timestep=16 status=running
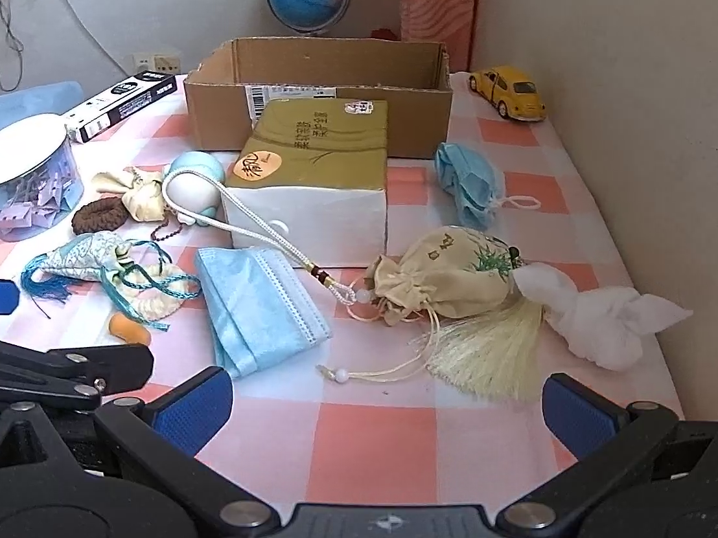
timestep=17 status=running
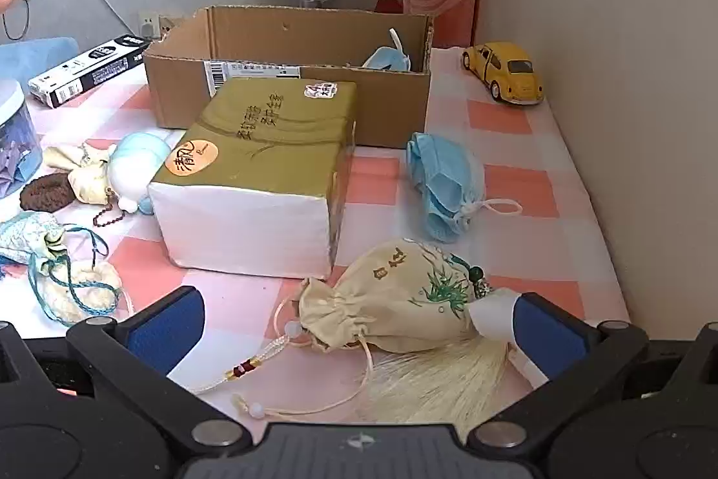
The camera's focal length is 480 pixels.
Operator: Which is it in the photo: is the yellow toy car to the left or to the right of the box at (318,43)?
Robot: right
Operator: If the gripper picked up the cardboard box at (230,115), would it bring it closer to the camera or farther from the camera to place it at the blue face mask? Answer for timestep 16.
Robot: closer
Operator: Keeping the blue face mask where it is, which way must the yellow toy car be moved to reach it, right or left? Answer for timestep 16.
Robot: left
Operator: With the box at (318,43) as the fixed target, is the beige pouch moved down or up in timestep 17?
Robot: up
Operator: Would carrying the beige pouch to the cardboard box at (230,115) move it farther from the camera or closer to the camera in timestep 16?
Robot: farther
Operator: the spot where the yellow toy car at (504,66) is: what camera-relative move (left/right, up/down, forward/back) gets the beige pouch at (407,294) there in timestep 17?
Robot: right by 4.5 inches, then up by 6.3 inches, then forward by 8.5 inches
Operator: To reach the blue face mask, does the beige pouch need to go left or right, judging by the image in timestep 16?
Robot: left
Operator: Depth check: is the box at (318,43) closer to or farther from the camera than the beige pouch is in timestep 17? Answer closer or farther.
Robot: farther
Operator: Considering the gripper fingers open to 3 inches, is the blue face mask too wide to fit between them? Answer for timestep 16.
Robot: no
